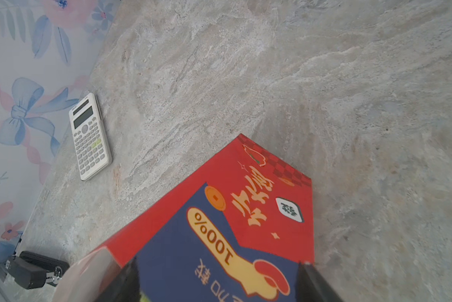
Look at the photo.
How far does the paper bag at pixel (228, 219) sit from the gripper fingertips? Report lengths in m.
0.081
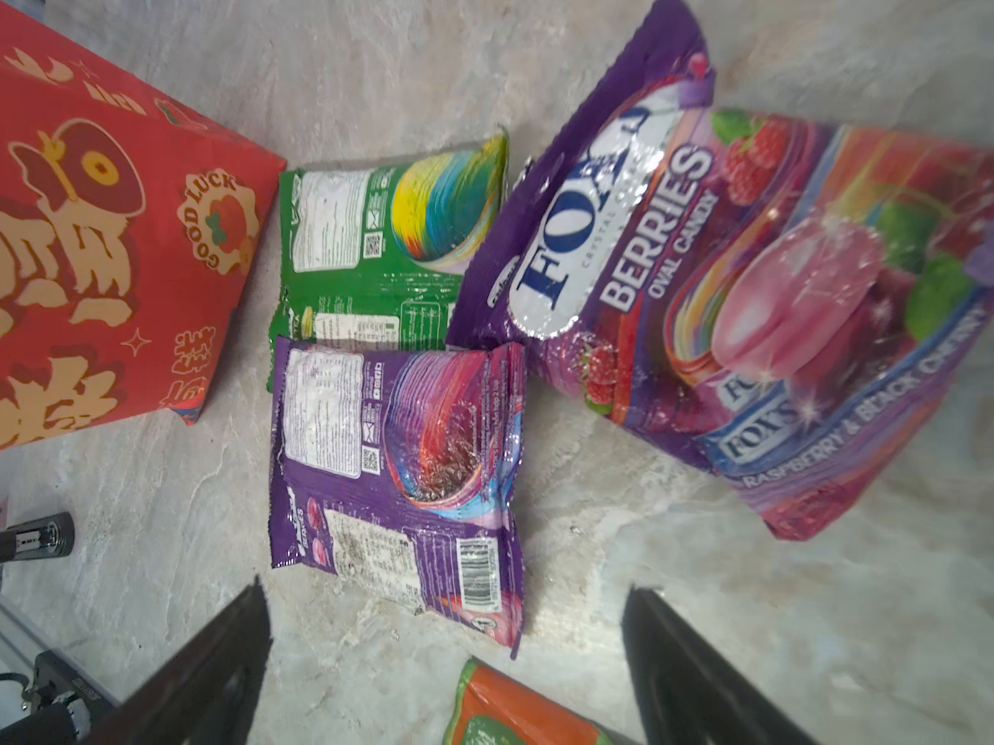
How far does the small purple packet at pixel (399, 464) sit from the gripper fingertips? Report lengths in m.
0.099
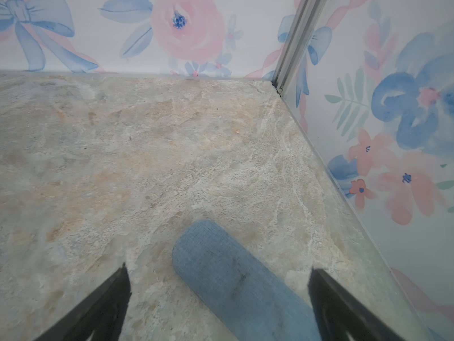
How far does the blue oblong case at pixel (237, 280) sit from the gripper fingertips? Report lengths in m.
0.098
